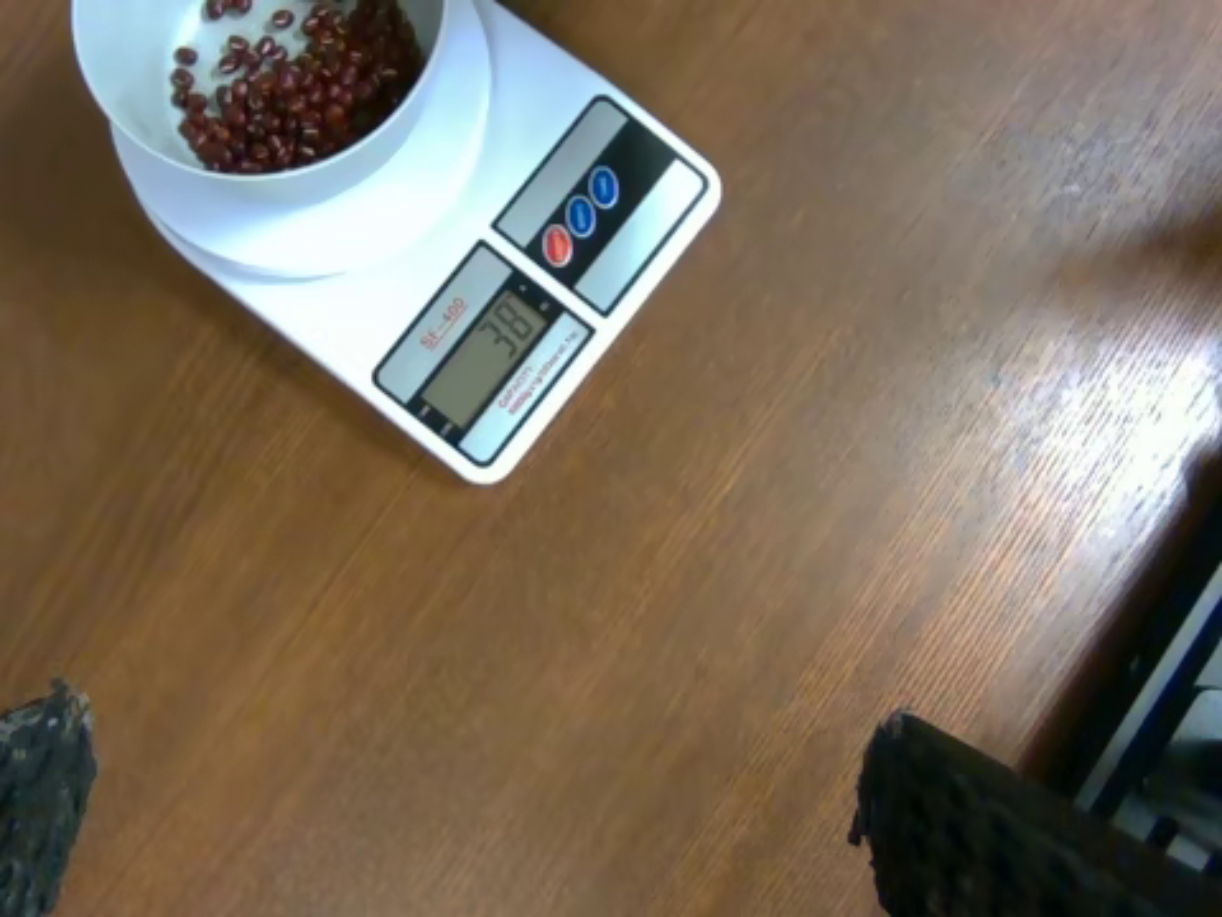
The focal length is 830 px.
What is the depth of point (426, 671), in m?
0.318
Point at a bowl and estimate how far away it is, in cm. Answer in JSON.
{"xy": [113, 42], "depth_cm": 27.3}
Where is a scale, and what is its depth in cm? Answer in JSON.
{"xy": [456, 281], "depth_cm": 31.1}
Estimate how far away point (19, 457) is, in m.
0.336
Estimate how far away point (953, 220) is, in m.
0.328
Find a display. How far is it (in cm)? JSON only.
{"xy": [507, 329], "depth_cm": 31.2}
